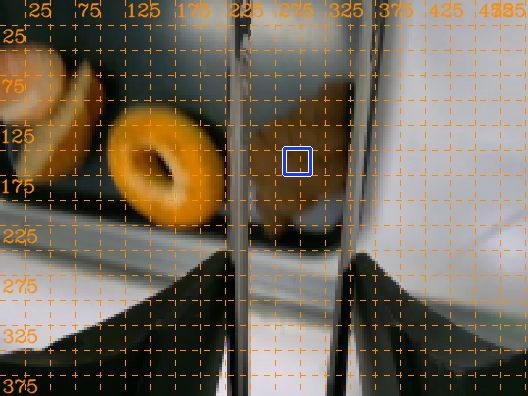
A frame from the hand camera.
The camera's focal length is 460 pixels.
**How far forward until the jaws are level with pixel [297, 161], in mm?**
133mm

